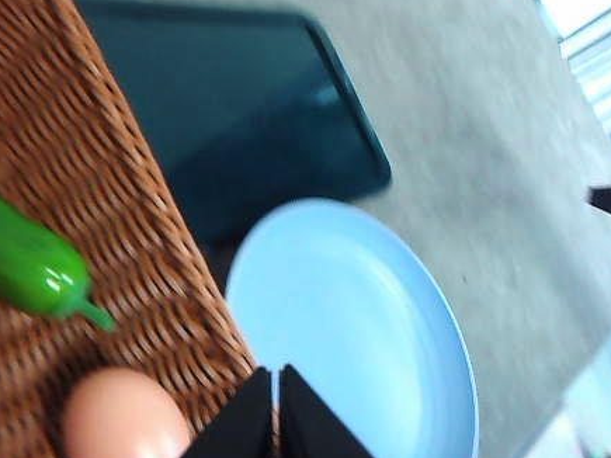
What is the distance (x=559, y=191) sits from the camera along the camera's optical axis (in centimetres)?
73.5

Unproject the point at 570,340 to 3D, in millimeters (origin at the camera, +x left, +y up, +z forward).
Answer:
(-246, -104, 605)

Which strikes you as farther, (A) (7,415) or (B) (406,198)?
(B) (406,198)

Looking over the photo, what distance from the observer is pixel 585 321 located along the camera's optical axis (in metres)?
0.643

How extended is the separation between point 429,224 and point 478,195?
9.9cm

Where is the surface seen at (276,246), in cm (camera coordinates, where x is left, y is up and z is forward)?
(1.8, -1.1, 38.7)

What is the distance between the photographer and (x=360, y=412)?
39.0cm

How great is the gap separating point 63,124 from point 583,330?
536mm

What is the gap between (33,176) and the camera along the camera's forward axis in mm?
285

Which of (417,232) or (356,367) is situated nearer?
(356,367)

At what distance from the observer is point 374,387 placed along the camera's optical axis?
1.333 ft

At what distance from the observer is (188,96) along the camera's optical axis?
39.4cm

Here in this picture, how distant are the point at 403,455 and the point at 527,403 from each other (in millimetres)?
162

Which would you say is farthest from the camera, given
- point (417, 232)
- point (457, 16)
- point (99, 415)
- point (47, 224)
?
point (457, 16)

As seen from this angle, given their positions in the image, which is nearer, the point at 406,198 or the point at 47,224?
the point at 47,224

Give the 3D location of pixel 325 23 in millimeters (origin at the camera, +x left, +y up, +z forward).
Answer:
(-17, 175, 545)

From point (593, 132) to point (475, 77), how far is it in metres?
0.287

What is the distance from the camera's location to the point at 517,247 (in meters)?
0.613

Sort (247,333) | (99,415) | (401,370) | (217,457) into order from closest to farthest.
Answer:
(217,457) < (99,415) < (247,333) < (401,370)

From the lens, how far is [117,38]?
0.373 metres

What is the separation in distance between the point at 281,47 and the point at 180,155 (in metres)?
0.157

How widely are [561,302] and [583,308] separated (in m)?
0.042

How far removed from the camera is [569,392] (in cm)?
56.4
